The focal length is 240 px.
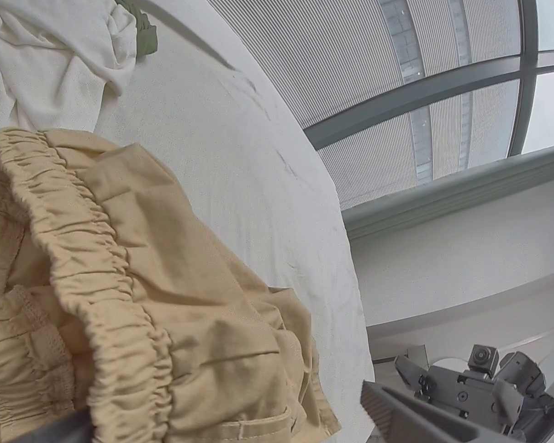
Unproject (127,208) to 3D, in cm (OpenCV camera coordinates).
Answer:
(-5.8, -0.7, 8.3)

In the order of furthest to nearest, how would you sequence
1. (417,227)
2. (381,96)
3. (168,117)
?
(417,227)
(381,96)
(168,117)

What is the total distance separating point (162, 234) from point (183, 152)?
0.201 m

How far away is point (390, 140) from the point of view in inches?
57.73

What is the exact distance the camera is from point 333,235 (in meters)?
0.915

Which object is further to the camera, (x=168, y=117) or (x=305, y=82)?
(x=305, y=82)

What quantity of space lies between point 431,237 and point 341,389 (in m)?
1.828

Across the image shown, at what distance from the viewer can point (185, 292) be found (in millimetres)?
87

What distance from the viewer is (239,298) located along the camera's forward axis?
0.108m

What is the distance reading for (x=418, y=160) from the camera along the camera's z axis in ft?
5.217

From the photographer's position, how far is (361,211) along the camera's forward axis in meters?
1.806

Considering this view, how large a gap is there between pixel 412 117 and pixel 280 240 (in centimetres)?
140.4

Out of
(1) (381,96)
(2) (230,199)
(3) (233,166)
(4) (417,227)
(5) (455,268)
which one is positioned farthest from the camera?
(4) (417,227)

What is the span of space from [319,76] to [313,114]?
0.232 m

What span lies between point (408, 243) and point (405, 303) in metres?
0.500

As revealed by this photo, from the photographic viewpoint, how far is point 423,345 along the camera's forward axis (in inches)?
73.75

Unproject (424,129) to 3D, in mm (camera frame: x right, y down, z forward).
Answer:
(938, -617, 1395)

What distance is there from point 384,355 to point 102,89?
2638 mm

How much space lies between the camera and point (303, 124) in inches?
57.19

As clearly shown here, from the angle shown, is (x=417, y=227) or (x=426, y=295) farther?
(x=417, y=227)

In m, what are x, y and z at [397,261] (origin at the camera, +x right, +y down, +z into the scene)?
(1.017, 0.307, 1.881)

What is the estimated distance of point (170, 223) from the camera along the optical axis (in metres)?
0.095

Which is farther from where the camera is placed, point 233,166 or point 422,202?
point 422,202
